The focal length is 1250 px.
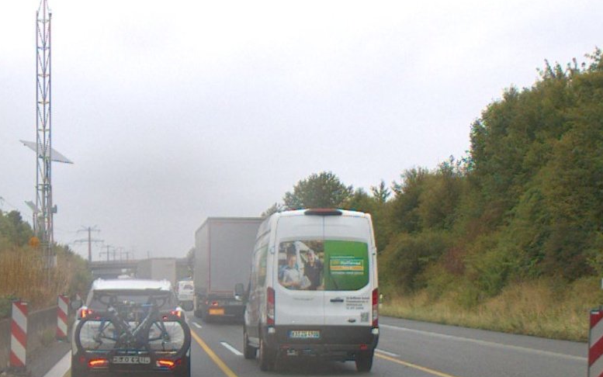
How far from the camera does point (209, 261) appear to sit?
47.3 m

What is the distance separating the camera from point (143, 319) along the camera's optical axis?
58.6 feet

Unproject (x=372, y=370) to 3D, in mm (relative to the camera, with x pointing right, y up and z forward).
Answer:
(1260, -3080, 22332)

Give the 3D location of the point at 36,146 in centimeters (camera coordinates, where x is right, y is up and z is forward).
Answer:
(-1022, 155, 4794)

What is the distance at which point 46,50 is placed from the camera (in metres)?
48.8

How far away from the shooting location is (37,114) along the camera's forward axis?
1893 inches

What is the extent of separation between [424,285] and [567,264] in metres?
22.5

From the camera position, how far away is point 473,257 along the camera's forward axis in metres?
70.5

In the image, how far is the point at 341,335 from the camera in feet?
70.1

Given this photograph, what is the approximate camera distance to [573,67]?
68199mm

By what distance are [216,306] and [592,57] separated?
22.9 meters

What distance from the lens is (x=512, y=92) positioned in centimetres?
7645

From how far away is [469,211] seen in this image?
267 ft

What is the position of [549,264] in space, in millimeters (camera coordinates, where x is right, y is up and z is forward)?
(11103, -3287, 57750)

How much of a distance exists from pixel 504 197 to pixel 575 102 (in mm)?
7446
